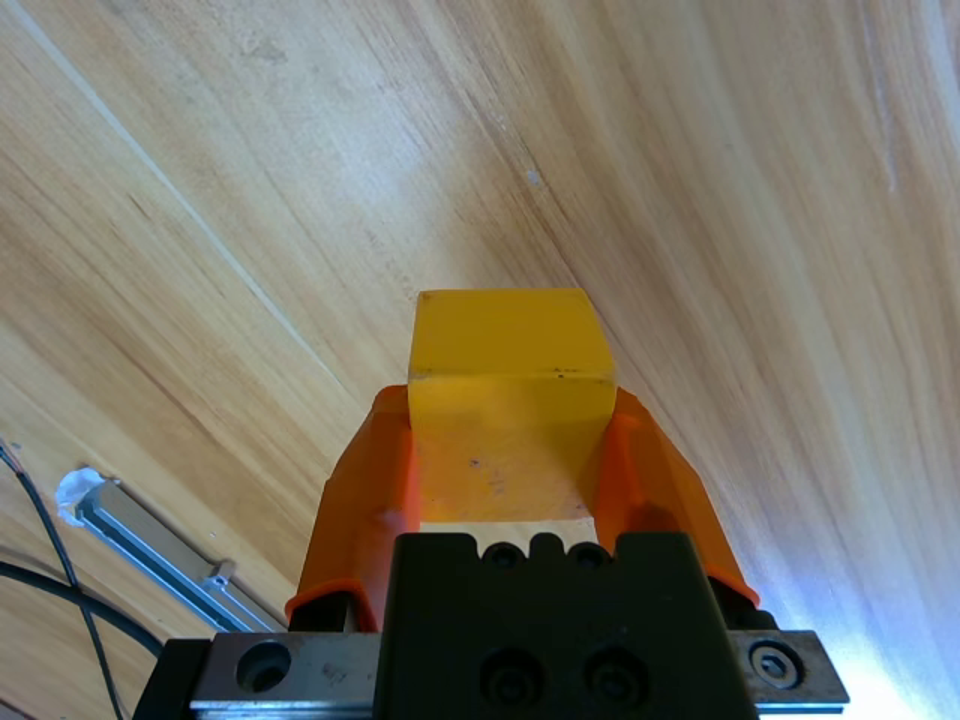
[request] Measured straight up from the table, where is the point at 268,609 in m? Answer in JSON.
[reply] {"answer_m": 0.00}
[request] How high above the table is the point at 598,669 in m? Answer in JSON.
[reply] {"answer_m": 0.15}
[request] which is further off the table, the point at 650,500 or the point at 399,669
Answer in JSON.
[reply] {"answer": "point at 399,669"}
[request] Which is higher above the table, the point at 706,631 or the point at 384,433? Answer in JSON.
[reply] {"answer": "point at 706,631"}
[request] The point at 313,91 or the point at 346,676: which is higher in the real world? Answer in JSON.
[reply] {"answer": "point at 346,676"}
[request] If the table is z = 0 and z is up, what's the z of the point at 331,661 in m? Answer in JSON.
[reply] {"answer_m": 0.14}
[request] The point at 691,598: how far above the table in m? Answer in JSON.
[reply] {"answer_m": 0.14}
